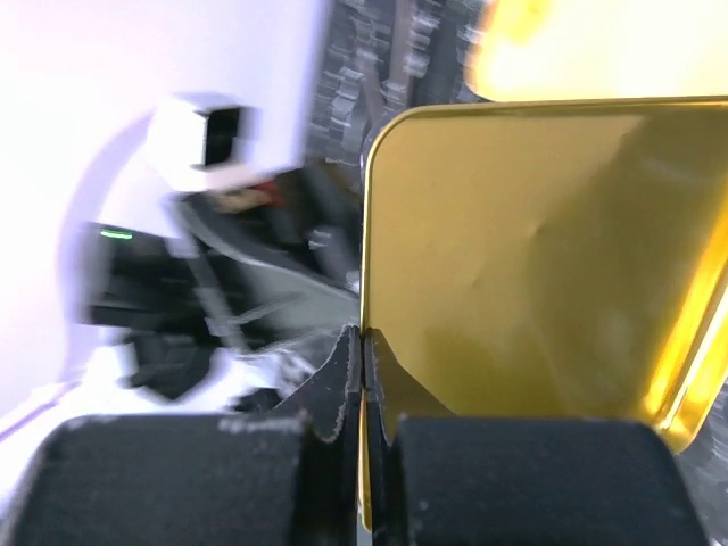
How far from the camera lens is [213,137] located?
27.7 centimetres

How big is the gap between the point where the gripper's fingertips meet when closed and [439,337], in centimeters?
2.6

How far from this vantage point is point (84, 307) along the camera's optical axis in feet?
0.971

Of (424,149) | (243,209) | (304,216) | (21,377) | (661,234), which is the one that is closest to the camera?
(424,149)

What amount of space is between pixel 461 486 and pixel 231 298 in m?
0.240

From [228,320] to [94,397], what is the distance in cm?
18.8

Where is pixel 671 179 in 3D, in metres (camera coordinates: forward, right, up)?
(0.139, 0.096, 0.031)

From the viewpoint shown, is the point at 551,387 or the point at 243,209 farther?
the point at 243,209

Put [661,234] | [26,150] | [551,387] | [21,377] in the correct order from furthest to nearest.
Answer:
[21,377], [26,150], [551,387], [661,234]

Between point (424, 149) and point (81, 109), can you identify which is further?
point (81, 109)

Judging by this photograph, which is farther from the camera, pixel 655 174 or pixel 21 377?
pixel 21 377

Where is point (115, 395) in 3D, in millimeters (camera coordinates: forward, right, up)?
(351, -201, -93)

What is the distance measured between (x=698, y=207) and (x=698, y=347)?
0.185 feet

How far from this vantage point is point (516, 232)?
0.140 metres

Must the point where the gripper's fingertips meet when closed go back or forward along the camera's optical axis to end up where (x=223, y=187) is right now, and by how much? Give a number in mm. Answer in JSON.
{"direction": "forward", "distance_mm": 140}

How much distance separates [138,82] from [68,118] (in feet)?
0.350

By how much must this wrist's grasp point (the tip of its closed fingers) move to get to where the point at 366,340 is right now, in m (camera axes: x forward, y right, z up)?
(-0.019, 0.001, 0.001)

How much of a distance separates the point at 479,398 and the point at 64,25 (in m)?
0.701

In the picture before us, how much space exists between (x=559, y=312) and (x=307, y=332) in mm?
135

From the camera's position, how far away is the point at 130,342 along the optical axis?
35.3 cm

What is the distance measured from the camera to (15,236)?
60.2cm

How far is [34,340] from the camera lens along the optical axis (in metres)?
0.652

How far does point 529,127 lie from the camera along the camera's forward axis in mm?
126

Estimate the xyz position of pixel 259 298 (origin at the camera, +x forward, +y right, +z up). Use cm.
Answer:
(25.1, -6.1, -1.2)

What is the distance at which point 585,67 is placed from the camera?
1.263 ft

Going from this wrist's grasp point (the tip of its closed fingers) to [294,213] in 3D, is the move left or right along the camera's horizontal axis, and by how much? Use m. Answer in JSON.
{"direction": "left", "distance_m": 0.051}

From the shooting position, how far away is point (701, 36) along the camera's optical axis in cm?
32.3
